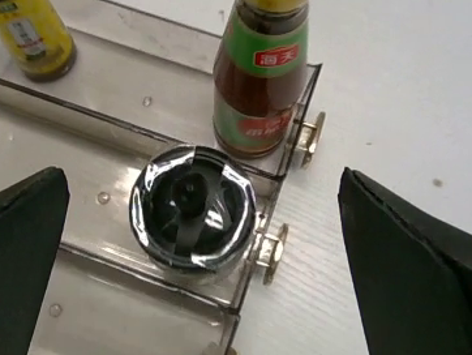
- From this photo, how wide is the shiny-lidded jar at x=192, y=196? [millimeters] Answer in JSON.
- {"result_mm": 62}
